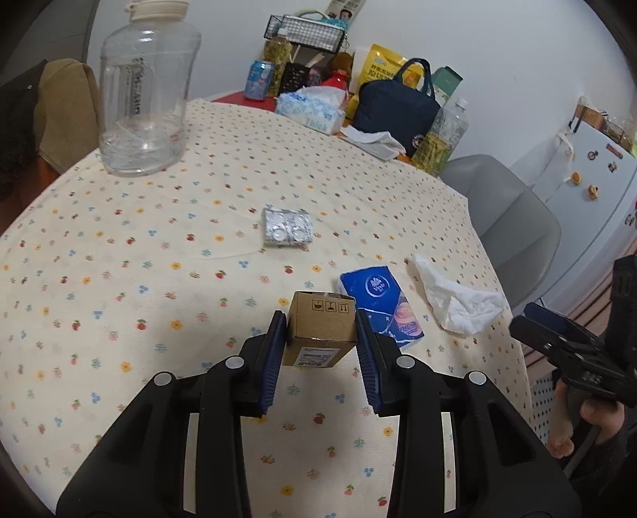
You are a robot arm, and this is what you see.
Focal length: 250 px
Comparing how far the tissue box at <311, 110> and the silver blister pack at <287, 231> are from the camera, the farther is the tissue box.
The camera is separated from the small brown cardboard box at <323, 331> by 4 in.
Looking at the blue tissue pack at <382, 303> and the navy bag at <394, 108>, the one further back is the navy bag.
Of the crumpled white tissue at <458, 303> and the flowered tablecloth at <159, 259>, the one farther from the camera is the crumpled white tissue.
